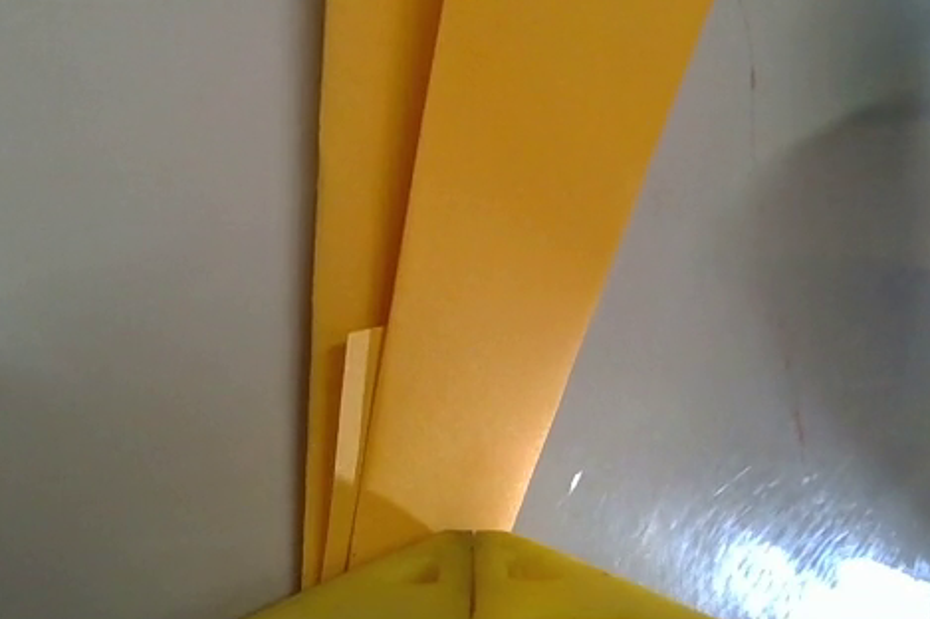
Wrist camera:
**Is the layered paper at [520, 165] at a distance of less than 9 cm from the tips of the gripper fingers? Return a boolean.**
True

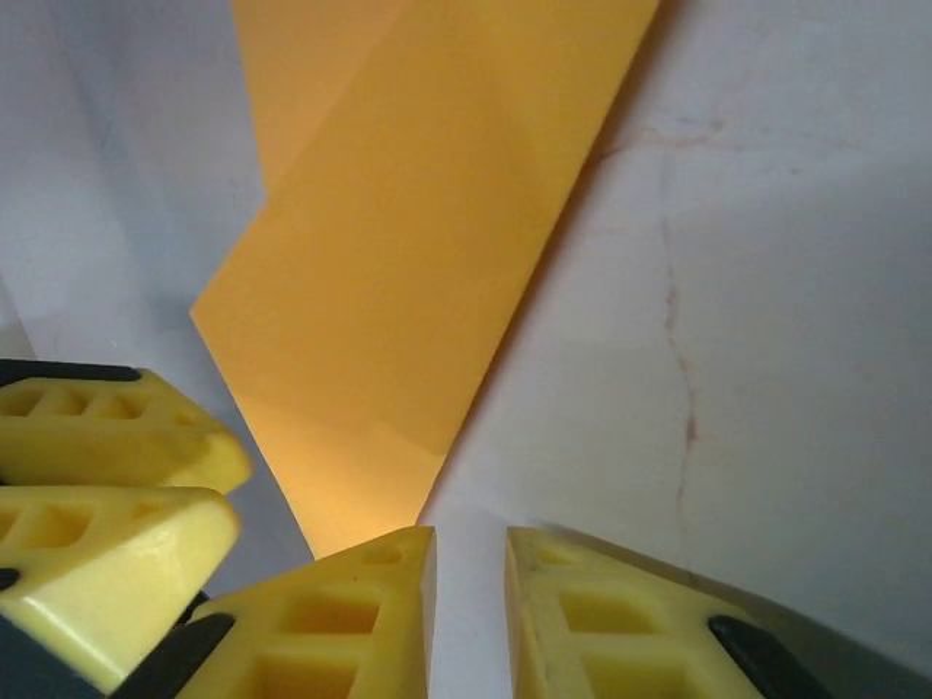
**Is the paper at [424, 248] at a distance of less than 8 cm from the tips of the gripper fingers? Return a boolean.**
True

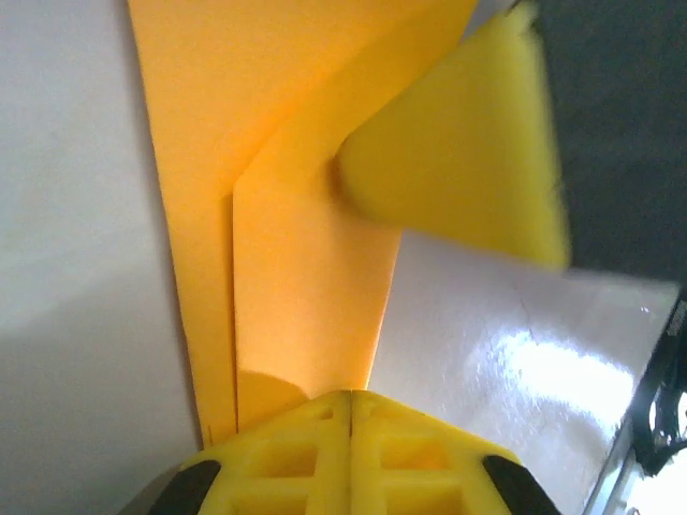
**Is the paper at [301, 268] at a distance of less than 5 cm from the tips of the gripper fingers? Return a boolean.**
True

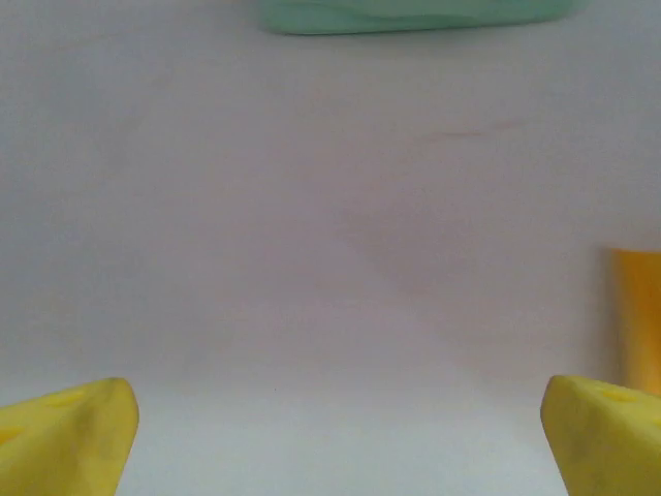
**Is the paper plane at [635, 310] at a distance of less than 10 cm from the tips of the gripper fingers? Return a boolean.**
False

